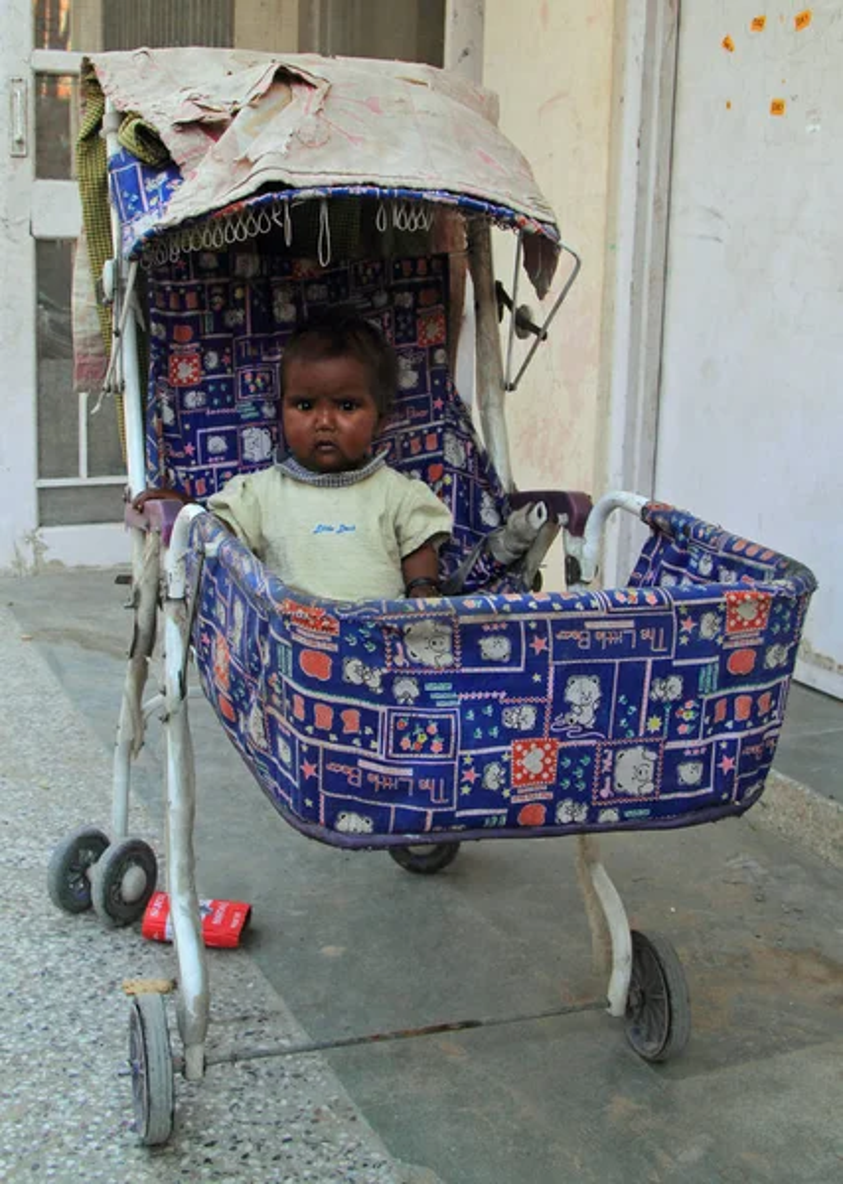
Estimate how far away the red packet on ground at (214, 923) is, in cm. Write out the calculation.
Endpoints: (142, 915), (246, 928)
Real size ≈ 23.0 cm
Size in the image = sqrt((246 - 142)^2 + (928 - 915)^2) = 105 px
Focal length ≈ 1450 px
Distance from the camera = focal length * real size / size in the image = 1450 * 23.0 / 105 = 317.6 cm
